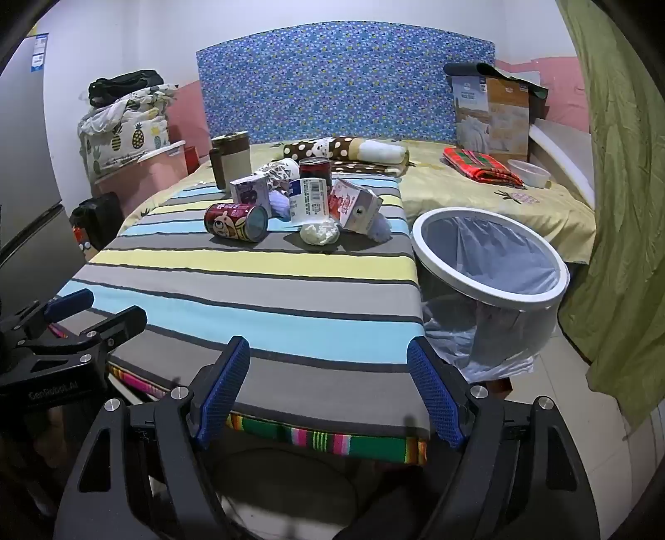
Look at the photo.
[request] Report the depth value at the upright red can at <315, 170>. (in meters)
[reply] 0.363 m
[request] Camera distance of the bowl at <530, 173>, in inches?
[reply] 31.3 in
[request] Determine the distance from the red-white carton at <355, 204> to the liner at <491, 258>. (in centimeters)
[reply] 29.6 cm
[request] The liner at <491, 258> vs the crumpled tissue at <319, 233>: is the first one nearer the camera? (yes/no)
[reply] no
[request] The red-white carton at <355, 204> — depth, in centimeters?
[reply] 28.0 cm
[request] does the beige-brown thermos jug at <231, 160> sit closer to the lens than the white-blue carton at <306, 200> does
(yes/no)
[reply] no
